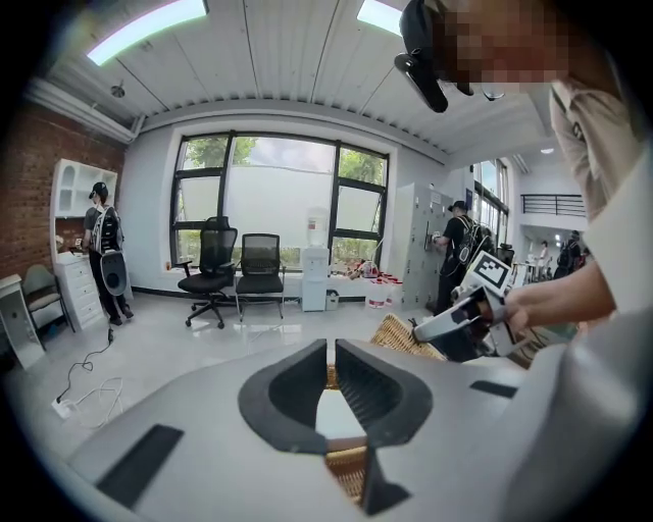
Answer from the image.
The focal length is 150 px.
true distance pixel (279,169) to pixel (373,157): 1.62m
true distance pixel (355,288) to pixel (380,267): 0.66m
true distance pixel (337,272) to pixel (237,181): 2.09m
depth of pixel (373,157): 2.32m
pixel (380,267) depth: 2.61m
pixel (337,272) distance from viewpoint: 2.44m
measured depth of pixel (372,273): 2.41m
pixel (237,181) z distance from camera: 1.95m
